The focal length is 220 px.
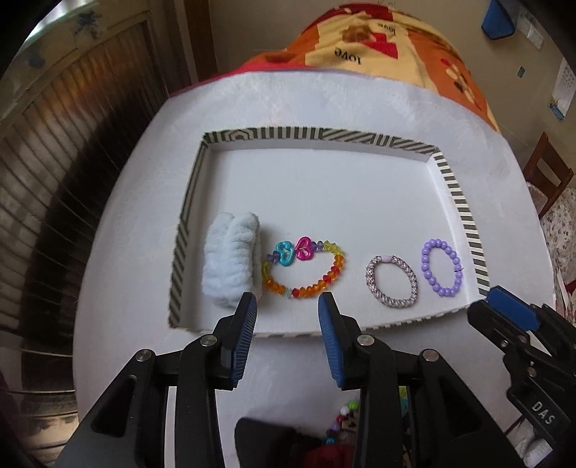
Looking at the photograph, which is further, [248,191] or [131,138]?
[131,138]

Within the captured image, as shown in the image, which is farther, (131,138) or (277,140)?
(131,138)

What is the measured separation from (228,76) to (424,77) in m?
0.369

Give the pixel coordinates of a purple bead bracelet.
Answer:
(441, 266)

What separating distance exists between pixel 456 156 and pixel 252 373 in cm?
43.5

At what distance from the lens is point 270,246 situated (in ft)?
0.715

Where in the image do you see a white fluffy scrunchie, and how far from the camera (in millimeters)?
(230, 263), 172 millimeters

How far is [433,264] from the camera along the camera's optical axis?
21.7 centimetres

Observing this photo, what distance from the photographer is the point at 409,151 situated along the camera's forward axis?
0.879 feet

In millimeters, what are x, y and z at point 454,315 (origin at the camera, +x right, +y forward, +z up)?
(194, 194, -87)

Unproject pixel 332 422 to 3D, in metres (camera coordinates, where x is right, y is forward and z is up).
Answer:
(0.041, 0.151, -0.168)

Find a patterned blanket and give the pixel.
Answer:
(378,40)

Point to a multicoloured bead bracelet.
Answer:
(306, 270)

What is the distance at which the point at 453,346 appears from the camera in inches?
7.05

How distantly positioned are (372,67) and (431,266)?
34.7 centimetres

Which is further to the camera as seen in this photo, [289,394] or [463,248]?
[463,248]

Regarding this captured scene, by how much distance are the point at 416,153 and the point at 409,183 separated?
0.058 m

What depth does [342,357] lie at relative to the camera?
7.1cm

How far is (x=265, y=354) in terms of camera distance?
0.584 ft

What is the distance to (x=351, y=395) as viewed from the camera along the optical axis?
0.163 m

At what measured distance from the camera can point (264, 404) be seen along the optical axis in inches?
6.22

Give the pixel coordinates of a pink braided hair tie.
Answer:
(391, 281)
